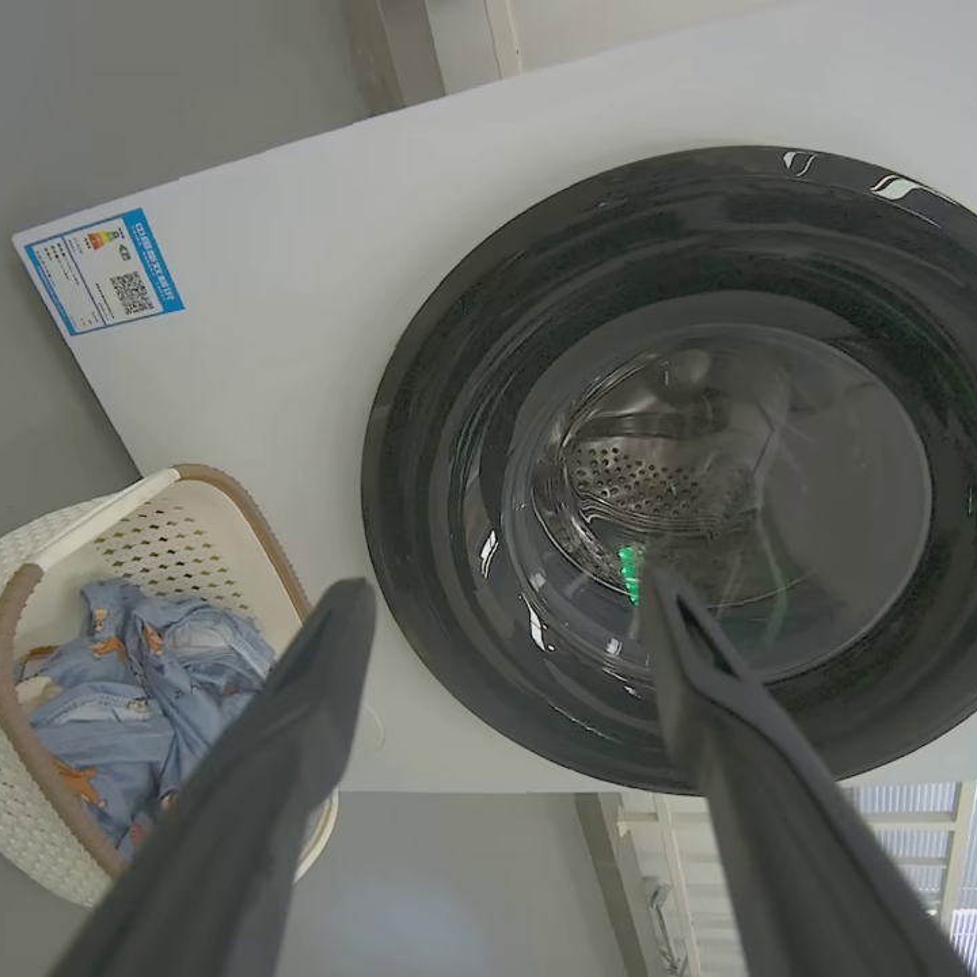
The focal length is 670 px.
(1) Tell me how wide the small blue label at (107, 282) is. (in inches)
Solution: 2.6 inches
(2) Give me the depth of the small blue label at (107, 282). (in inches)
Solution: 17.2 inches
